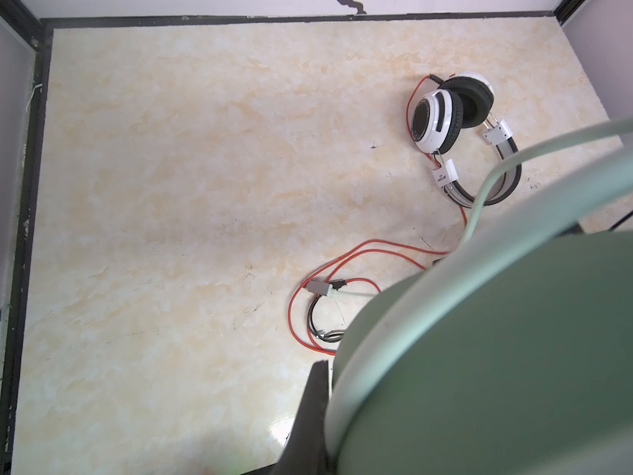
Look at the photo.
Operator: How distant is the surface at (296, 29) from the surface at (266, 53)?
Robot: 8.8 centimetres
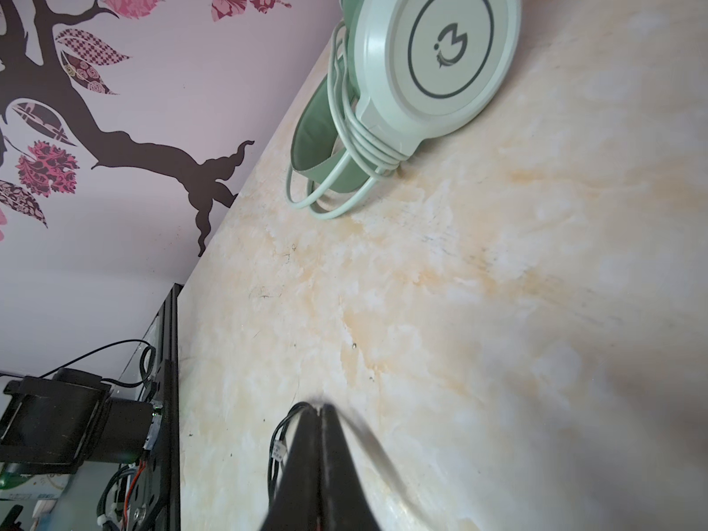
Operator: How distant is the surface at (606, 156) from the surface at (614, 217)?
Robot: 3.0 centimetres
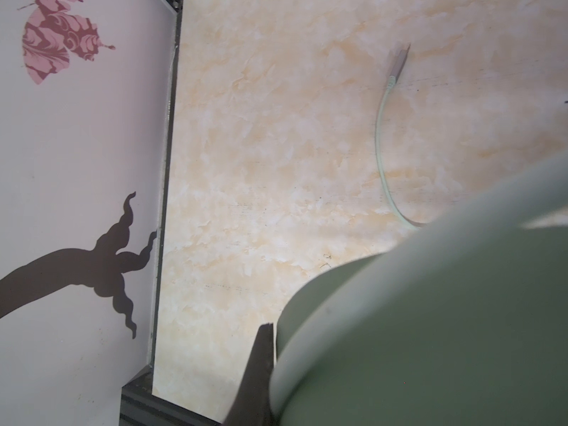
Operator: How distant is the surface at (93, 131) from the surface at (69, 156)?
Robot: 5.4 centimetres
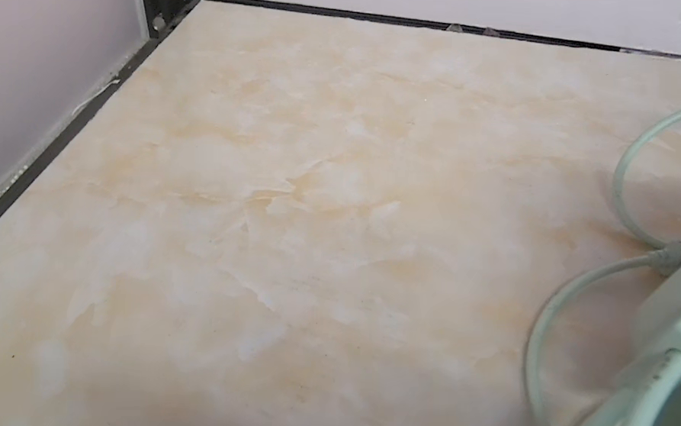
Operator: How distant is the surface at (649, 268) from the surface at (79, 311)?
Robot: 26.3 centimetres
